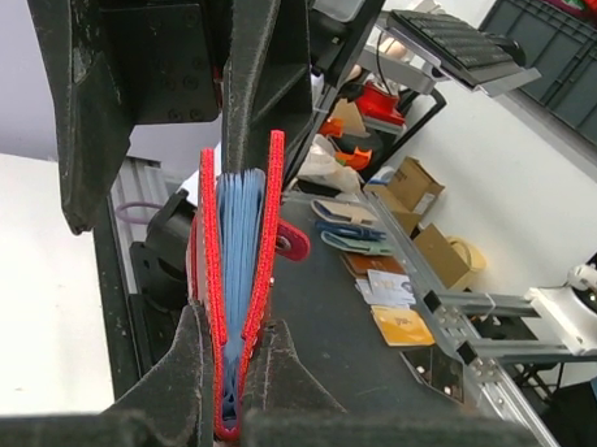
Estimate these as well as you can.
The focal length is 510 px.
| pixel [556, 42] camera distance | 2.421 m |
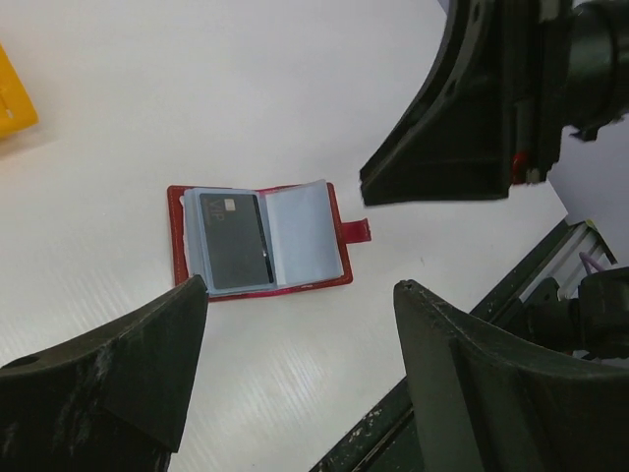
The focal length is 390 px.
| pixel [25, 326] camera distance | 0.251 m |
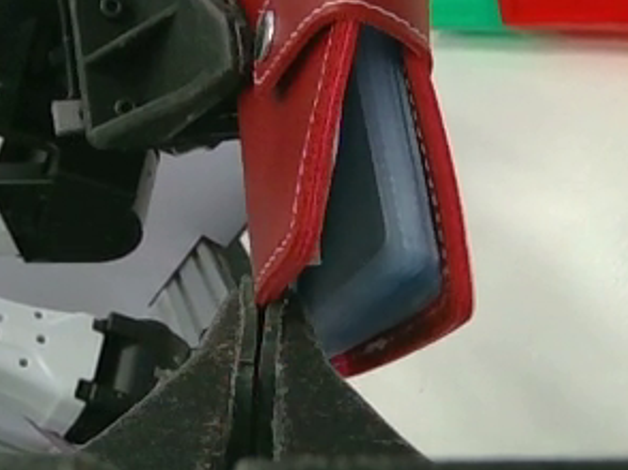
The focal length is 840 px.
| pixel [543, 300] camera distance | 0.480 m |
